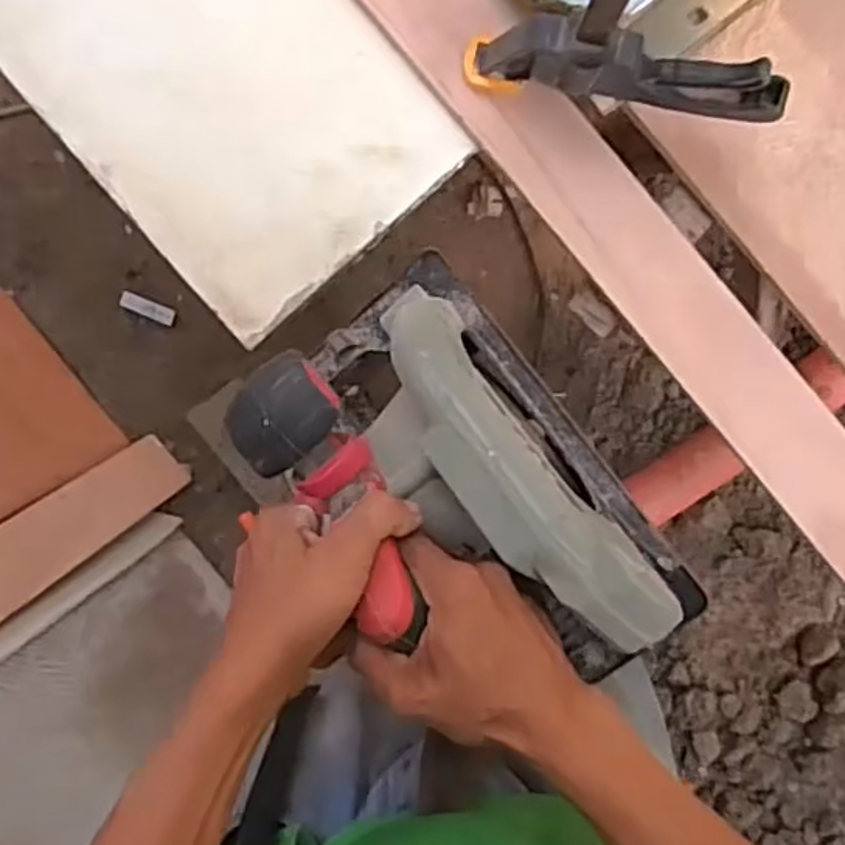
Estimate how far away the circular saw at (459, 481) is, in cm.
53.0
